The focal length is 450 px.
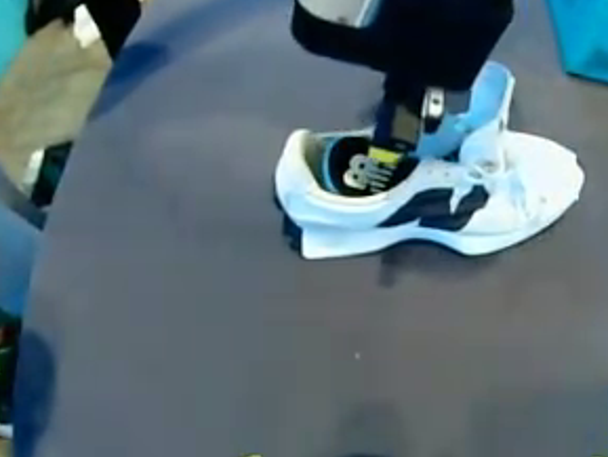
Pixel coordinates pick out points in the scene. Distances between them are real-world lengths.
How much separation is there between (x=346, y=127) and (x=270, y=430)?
1.050 feet

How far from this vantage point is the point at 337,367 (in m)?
0.375

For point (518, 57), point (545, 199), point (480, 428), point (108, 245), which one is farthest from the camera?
point (518, 57)

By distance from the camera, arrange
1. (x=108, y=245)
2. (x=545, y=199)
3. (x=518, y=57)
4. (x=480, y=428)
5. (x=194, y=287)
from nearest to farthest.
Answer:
(x=480, y=428) → (x=545, y=199) → (x=194, y=287) → (x=108, y=245) → (x=518, y=57)

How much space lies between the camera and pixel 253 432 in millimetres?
362

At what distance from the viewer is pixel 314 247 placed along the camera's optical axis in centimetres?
41.6

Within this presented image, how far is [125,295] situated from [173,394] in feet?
0.387

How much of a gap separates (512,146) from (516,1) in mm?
356

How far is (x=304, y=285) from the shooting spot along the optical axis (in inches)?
16.22

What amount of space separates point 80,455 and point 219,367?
18.9cm

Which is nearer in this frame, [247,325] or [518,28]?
[247,325]

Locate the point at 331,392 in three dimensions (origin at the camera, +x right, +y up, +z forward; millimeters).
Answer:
(20, -141, 366)

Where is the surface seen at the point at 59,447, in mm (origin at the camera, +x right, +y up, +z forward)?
(-279, -207, 382)

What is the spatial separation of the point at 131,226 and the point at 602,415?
1.716 ft

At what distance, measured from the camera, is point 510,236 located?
37.9 centimetres

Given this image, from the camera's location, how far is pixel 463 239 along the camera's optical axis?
0.383 metres

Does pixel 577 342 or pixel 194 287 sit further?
pixel 194 287

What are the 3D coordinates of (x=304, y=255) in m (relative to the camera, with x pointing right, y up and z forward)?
(0.000, -0.026, 0.423)

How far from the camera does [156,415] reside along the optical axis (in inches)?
15.02

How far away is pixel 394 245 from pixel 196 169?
23.6cm

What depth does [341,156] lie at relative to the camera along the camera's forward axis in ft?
1.195

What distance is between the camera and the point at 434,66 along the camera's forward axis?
0.746 feet

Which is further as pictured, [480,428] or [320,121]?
[320,121]
